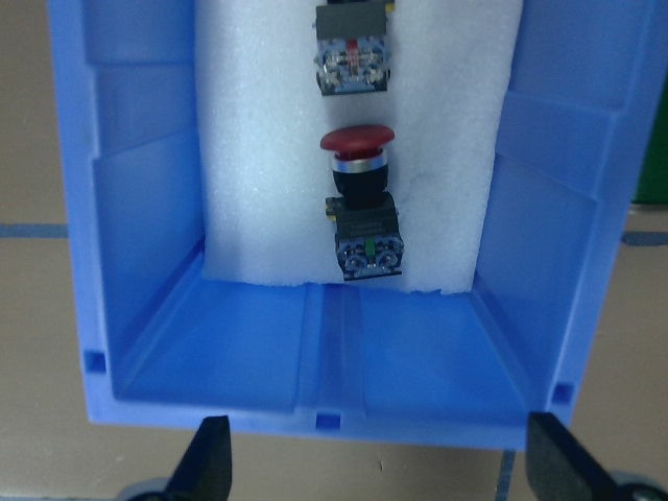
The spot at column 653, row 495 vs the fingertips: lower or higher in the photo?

lower

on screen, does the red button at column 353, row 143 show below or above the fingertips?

above

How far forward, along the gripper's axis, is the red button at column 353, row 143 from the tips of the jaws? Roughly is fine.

4 inches

